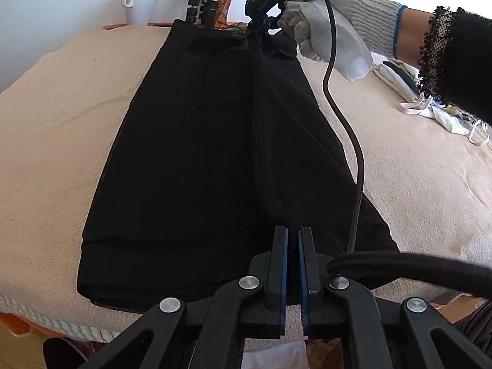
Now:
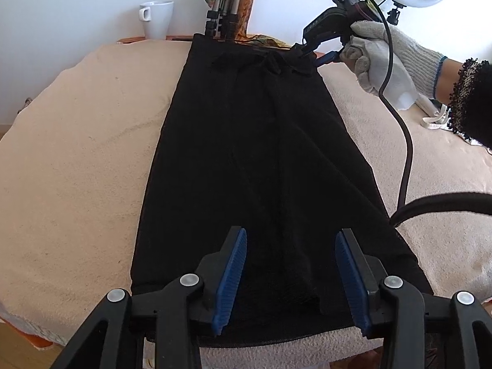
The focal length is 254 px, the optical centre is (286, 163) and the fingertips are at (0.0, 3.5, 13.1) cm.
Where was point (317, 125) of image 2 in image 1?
[288, 102]
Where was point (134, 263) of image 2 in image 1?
[86, 226]
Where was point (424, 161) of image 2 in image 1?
[400, 143]
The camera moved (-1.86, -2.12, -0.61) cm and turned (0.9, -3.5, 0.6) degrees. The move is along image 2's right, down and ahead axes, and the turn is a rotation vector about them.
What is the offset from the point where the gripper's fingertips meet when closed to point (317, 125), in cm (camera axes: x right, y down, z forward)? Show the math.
In image 1: (288, 102)
Lens distortion: small
Corrected for the turn = (288, 102) rotated by (-0.9, 3.5, -0.6) degrees = (303, 106)
Parallax in y = 106 - 125 = -19 px
Pixels from centre = 106 - 163 = -57 px
Depth = (focal length * move down - pixels from centre * move ahead) / parallax = (254 * (-2.12) - (-57) * (-0.61)) / (-19) = (-538.48 - 34.77) / (-19) = -573.25 / (-19) = 30.2 cm
Right of the camera = (x - centre x) * depth / focal length = (317 - 286) * 30.2 / 254 = 3.7 cm
Down from the camera = (y - centre y) * depth / focal length = (125 - 163) * 30.2 / 254 = -4.5 cm
Offset = (right, down, depth) - fingertips = (3.7, -4.5, 30.2) - (0.0, 3.5, 13.1) = (3.7, -8.0, 17.1) cm
Between the fingers? no
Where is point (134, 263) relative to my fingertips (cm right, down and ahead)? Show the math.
In image 1: (86, 226)
Lens distortion: too large to triangulate
Depth: about 12.3 cm
Right of the camera: about -9.1 cm
Down from the camera: about 6.0 cm
Offset = (right, down, depth) - fingertips = (-9.1, 6.0, 12.3) - (0.0, 3.5, 13.1) = (-9.1, 2.5, -0.8) cm
Between the fingers? no
